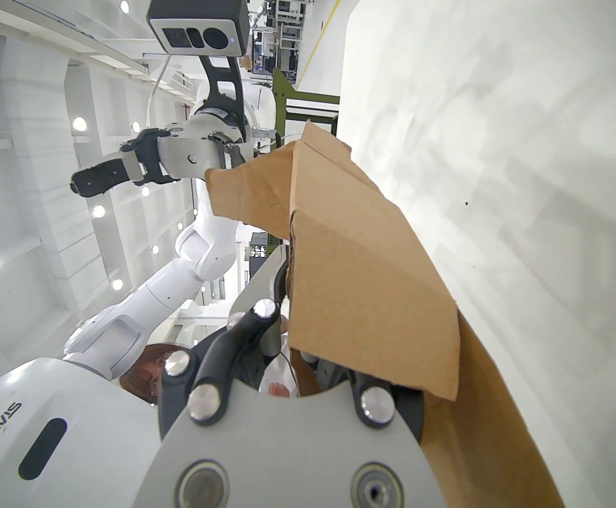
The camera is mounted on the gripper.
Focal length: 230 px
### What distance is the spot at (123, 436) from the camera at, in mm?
About 279 mm

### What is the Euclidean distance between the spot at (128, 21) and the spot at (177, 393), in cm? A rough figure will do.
About 712 cm

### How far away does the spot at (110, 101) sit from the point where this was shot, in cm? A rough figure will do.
About 429 cm

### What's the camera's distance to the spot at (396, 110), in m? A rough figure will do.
About 0.32 m

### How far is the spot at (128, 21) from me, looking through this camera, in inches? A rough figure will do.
About 166 in

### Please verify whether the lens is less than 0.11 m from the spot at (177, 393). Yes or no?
Yes

